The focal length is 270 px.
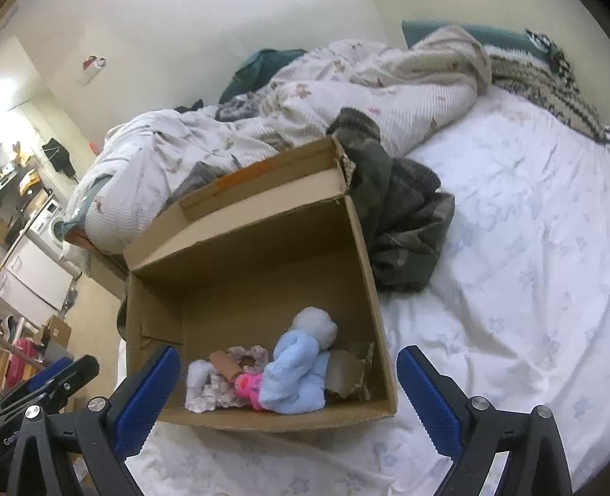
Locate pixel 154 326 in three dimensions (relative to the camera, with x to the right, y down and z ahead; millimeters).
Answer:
(-201, 102, 299)

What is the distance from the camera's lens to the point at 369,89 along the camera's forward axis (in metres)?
0.546

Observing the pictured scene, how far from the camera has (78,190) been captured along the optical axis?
2.031ft

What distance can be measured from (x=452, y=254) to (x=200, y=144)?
0.729 m

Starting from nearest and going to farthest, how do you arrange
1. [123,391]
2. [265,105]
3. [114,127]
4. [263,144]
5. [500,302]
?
[123,391], [500,302], [263,144], [265,105], [114,127]

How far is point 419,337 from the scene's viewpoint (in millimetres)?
260

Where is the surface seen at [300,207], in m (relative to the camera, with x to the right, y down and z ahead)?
(-0.004, -0.037, 0.237)

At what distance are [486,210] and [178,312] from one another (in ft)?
1.585

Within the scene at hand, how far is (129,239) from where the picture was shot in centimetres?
49.8

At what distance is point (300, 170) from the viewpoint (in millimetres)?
396

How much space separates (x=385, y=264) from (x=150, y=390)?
261mm

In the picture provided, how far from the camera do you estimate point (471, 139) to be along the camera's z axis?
45.2 centimetres

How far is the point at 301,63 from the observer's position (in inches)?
34.86

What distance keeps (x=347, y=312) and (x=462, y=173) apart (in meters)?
0.323

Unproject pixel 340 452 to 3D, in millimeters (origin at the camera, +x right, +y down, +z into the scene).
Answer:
(39, 202, 205)

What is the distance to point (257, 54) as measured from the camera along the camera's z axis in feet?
3.722

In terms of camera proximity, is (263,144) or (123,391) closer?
(123,391)

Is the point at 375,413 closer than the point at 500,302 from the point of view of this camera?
Yes

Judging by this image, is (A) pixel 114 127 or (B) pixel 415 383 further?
(A) pixel 114 127

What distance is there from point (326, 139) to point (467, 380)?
360 mm

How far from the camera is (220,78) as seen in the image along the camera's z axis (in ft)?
4.353

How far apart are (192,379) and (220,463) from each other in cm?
11.5

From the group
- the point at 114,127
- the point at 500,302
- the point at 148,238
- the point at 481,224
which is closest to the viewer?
the point at 500,302
